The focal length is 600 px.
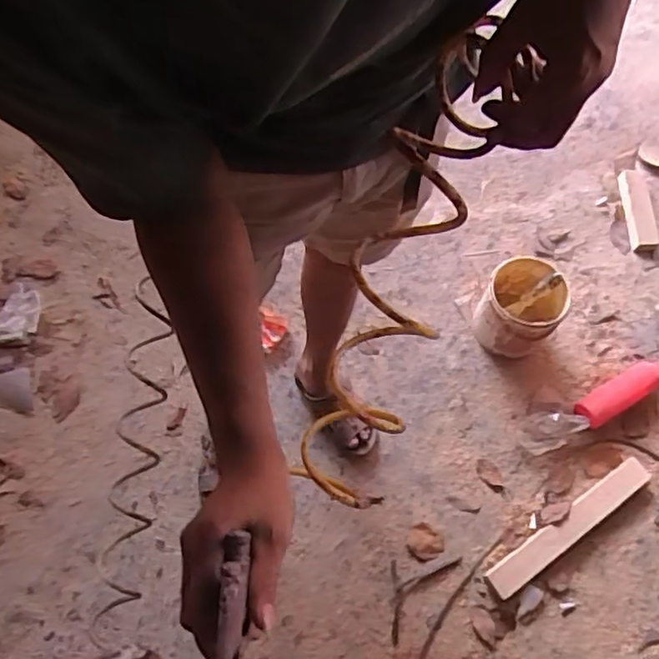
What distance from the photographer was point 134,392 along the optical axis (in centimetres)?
140.8

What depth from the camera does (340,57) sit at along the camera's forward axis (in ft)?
1.122

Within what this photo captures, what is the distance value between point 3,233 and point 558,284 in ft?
4.553

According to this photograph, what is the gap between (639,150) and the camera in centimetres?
187.8

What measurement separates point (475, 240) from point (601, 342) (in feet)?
1.392

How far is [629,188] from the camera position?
1750 mm

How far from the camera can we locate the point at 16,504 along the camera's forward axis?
1.296 m

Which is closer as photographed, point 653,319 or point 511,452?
point 511,452

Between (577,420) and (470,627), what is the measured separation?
522 millimetres

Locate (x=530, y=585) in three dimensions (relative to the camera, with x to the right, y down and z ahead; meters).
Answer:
(0.427, 0.545, 1.279)

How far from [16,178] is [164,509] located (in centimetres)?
97.7

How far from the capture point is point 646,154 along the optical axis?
1.873 metres

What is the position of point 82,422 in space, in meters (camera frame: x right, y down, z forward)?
(-0.572, 0.215, 1.389)

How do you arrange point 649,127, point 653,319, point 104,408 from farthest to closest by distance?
point 649,127 > point 653,319 > point 104,408

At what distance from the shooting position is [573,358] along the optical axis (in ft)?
4.964

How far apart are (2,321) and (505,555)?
1276mm

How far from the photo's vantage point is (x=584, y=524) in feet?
4.454

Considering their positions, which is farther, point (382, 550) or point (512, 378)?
point (512, 378)

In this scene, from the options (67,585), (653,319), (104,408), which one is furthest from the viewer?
(653,319)

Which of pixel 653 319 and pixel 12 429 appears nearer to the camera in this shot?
pixel 12 429

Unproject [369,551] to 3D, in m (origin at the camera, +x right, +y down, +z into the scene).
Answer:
(0.089, 0.489, 1.320)

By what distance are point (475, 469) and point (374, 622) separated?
1.327 ft

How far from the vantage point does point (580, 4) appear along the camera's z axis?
377mm
